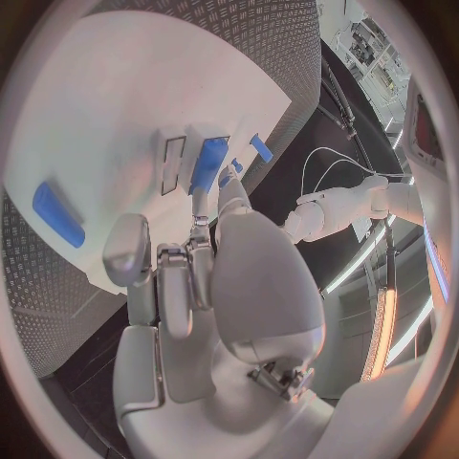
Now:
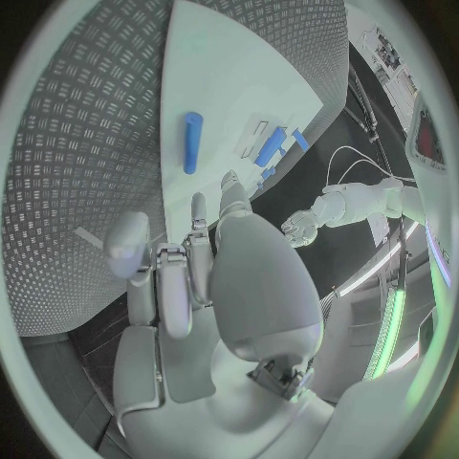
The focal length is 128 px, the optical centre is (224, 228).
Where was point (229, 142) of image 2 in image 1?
[135, 181]
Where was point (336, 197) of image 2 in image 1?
[312, 209]
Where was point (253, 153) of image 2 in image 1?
[182, 183]
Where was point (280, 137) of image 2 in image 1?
[215, 153]
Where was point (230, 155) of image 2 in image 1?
[148, 193]
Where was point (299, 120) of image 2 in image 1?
[256, 124]
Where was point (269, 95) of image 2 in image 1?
[178, 90]
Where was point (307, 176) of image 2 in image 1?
[281, 184]
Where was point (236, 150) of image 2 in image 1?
[155, 185]
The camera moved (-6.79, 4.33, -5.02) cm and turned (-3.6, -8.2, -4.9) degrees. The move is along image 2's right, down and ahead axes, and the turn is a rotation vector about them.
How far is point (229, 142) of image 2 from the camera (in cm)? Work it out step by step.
Same point in image 1: (135, 181)
Lens distortion: too large to triangulate
Depth by eye ≈ 15.2 cm
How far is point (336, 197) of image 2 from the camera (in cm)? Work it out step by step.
Same point in image 1: (312, 209)
Lens distortion: too large to triangulate
Depth by eye ≈ 31.3 cm
